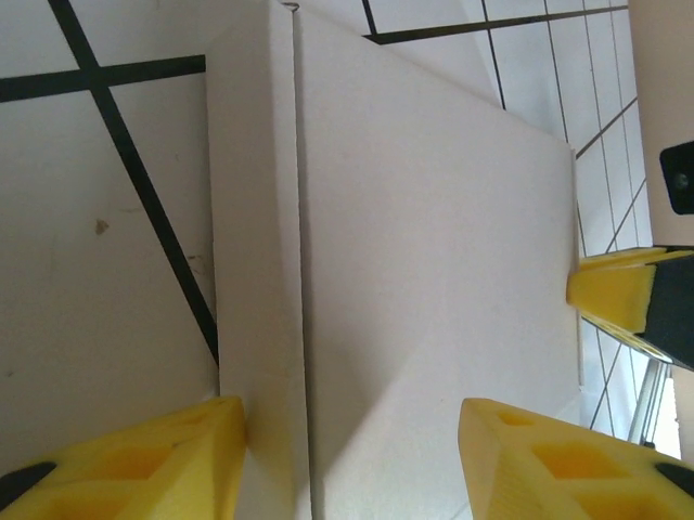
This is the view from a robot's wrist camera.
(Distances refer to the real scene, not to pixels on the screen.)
The straight-line distance between the spot at (562, 147) and the spot at (176, 462) is 230 mm.
Depth comparison of the spot at (678, 397) and the spot at (562, 147): the farther is the spot at (678, 397).
Between the spot at (399, 78) and the spot at (575, 351), the distance is 187 mm.
